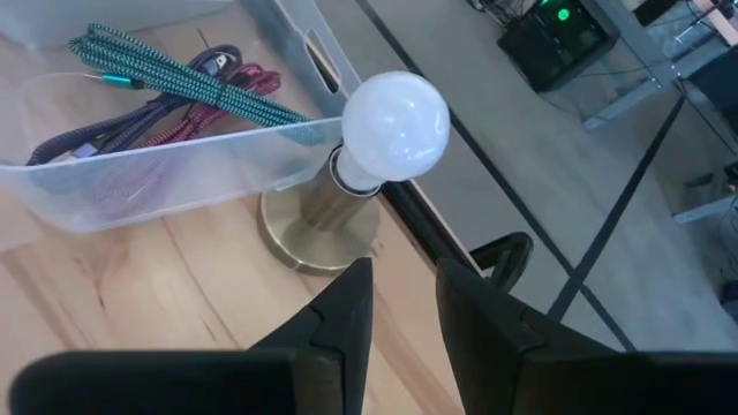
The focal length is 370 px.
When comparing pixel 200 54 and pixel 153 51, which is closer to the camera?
pixel 153 51

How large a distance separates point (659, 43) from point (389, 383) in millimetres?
3063

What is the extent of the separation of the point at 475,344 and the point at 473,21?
2851 mm

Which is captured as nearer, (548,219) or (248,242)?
(248,242)

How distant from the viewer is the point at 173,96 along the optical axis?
0.853ft

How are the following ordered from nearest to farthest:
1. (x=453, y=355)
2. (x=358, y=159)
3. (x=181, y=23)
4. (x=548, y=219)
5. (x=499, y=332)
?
(x=499, y=332), (x=453, y=355), (x=358, y=159), (x=181, y=23), (x=548, y=219)

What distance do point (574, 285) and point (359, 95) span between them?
6.389ft

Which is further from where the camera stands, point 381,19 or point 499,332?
point 381,19

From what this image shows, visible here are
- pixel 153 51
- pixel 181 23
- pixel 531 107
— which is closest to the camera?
pixel 153 51

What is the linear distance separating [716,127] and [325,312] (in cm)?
530.7

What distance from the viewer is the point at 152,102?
0.845 feet

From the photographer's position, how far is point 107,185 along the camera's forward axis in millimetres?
181

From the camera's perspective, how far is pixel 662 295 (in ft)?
7.159

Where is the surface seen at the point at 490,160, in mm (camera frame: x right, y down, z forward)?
(613, -248, 1935)

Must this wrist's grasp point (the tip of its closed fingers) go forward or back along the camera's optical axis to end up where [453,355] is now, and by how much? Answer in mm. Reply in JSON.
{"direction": "back", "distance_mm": 19}

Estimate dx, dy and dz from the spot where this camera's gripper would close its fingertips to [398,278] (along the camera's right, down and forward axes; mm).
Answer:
(12, 40, 210)

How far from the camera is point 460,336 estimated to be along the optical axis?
0.278ft

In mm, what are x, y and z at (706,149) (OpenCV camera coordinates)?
(3303, -589, 3674)

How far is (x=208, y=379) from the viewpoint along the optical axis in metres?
0.036

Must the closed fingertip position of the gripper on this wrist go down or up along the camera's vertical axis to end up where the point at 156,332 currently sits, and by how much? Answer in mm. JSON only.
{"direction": "down", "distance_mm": 55}

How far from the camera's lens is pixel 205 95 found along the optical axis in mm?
258

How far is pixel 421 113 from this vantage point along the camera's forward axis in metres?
0.190

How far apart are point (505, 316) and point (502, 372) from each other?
0.40 inches

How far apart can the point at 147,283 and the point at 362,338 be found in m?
0.204

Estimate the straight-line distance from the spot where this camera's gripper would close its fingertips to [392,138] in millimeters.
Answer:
97

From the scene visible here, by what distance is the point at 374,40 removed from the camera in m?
1.949

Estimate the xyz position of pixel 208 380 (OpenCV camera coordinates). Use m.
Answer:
(-0.016, 0.017, 0.036)
